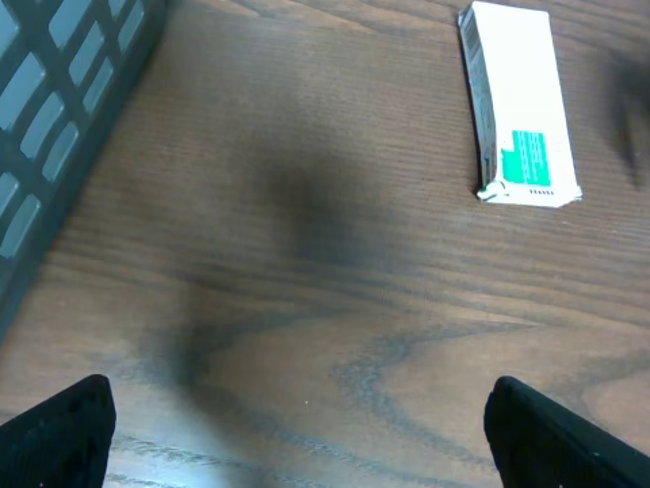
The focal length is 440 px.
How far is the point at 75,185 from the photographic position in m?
0.209

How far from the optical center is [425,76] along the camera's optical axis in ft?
0.917

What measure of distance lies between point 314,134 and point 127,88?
4.21 inches

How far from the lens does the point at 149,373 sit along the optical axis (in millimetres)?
205

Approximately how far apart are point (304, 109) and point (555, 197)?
5.83 inches

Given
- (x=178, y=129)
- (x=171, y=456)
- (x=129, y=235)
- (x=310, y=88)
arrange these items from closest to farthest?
(x=171, y=456) < (x=129, y=235) < (x=178, y=129) < (x=310, y=88)

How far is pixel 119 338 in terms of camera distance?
8.12 inches

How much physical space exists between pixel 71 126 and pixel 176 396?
0.425ft

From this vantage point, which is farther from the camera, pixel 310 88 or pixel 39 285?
pixel 310 88

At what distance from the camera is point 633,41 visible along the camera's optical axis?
0.315 metres

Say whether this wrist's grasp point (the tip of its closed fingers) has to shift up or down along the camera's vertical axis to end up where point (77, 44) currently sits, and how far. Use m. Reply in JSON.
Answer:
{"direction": "up", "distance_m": 0.110}

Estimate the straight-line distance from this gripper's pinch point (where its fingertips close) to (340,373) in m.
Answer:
0.131

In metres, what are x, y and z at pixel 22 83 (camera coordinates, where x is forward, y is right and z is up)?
(0.138, -0.100, 0.053)

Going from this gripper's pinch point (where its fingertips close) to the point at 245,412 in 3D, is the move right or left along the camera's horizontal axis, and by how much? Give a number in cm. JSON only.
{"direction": "left", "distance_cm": 3.1}

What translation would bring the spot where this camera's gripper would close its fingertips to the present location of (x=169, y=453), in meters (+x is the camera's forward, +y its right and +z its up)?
(0.102, -0.064, -0.062)

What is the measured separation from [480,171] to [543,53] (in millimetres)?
80

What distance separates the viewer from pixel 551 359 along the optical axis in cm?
24.2

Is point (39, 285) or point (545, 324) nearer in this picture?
point (39, 285)

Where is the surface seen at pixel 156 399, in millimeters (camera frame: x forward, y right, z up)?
(202, -80, -73)

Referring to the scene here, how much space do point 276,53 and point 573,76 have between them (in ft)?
0.640

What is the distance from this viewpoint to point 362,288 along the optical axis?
23.5 cm

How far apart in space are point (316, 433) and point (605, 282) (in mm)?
185

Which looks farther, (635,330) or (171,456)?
(635,330)

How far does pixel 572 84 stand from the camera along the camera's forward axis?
0.296 metres

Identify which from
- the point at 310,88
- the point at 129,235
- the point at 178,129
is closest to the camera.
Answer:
the point at 129,235

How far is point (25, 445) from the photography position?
0.209ft

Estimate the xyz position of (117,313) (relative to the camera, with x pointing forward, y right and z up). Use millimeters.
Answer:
(209, -102, -34)
